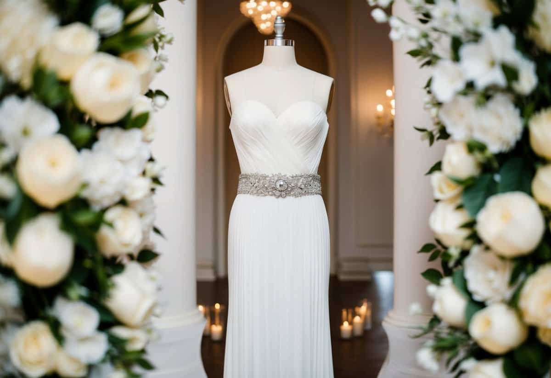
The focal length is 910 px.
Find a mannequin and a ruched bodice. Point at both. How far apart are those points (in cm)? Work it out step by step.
Mannequin: pixel (278, 80), depth ≈ 289.3 cm
Ruched bodice: pixel (279, 137), depth ≈ 282.4 cm
Gap across the image ≈ 18.4 cm
Depth gap = 289.3 − 282.4 = 6.9 cm
Total distance = √(gap across the image² + depth gap²) = √(18.4² + 6.9²) = 19.7 cm
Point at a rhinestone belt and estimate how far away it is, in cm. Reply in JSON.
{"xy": [279, 185], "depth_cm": 282.4}
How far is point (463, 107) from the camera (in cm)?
172.5
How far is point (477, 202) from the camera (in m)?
1.719
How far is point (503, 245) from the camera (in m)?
1.664
